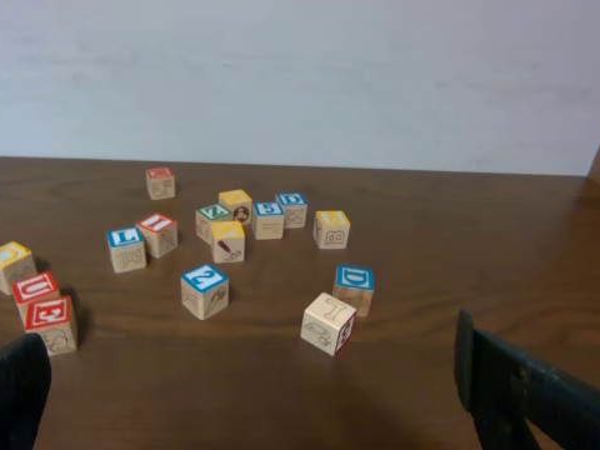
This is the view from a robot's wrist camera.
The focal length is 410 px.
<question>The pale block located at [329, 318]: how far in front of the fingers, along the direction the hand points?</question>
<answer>The pale block located at [329, 318] is 7.0 in ahead.</answer>
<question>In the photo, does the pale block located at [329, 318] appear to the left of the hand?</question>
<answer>No</answer>
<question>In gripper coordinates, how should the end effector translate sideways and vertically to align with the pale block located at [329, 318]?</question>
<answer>In the tool frame, pointing the fingers straight at the pale block located at [329, 318] calls for a shift of 2.4 in right and 4.8 in down.</answer>
